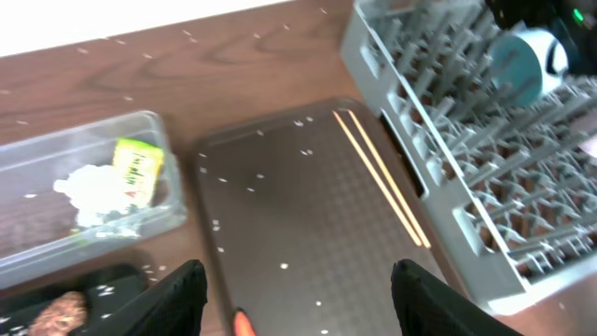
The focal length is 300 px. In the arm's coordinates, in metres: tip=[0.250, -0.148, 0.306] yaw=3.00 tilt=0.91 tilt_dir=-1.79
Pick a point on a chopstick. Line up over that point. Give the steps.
Chopstick: at (342, 125)
Spot straight below the gripper: (272, 304)
Error right in the picture ≈ 0.099 m
Error up in the picture ≈ 0.263 m
Picture right, in the arm's axes = (cos(yaw), sin(yaw)) = (cos(3.00), sin(3.00)) = (-0.990, 0.141)
Picture up, in the arm's axes = (-sin(yaw), cos(yaw)) = (-0.141, -0.990)
Move = error right · picture right + error up · picture up = 0.099 · (-0.990, 0.141) + 0.263 · (-0.141, -0.990) = (-0.135, -0.246) m
New position = tip + move = (0.250, -0.148) + (-0.135, -0.246) = (0.115, -0.394) m
Distance to move = √((-0.135)² + (-0.246)²) = 0.281 m
Lined up already (within 0.02 m)? 0.281 ≥ 0.02, so no
